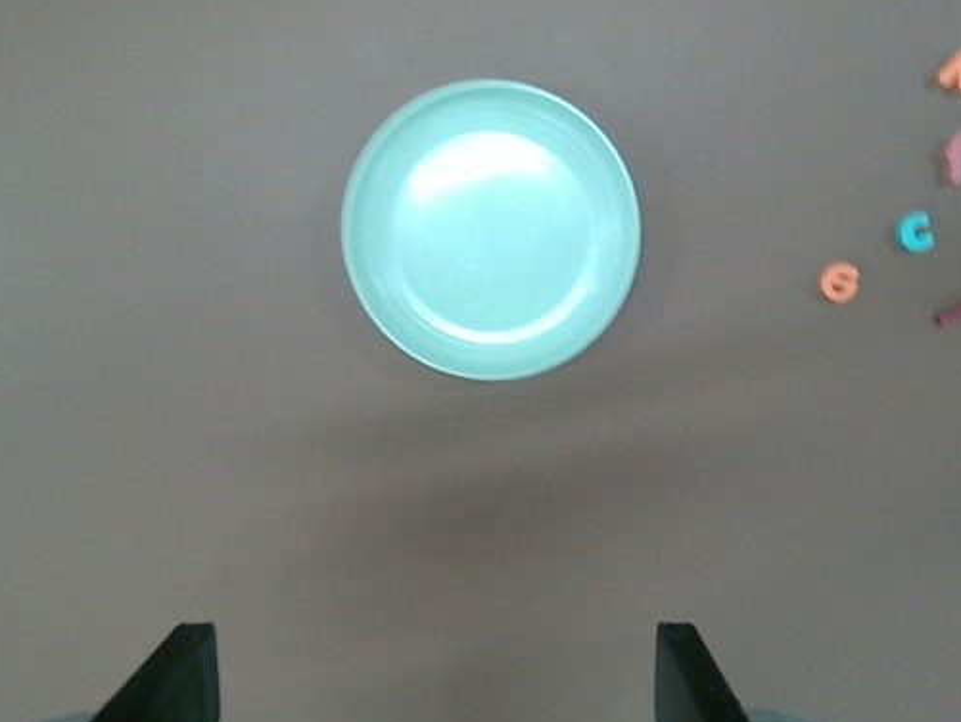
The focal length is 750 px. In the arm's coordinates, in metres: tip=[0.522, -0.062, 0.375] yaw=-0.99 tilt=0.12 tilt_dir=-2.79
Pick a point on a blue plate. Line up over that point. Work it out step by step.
Blue plate: at (493, 225)
Where the gripper would land: (484, 343)
Offset right in the image ≈ 0.008 m
Offset up in the image ≈ 0.081 m
Image right, in the arm's axes = (cos(yaw), sin(yaw)) = (cos(-0.99), sin(-0.99)) = (0.549, -0.836)
Image up, in the arm's axes = (-sin(yaw), cos(yaw)) = (0.836, 0.549)
Move = offset right × image right + offset up × image up = 0.008 × (0.549, -0.836) + 0.081 × (0.836, 0.549) = (0.072, 0.038) m
New position = tip + move = (0.522, -0.062) + (0.072, 0.038) = (0.594, -0.024) m
Length of the move = √(0.072² + 0.038²) = 0.081 m
Lined up before moving (within 0.02 m)? 0.081 ≥ 0.02, so no
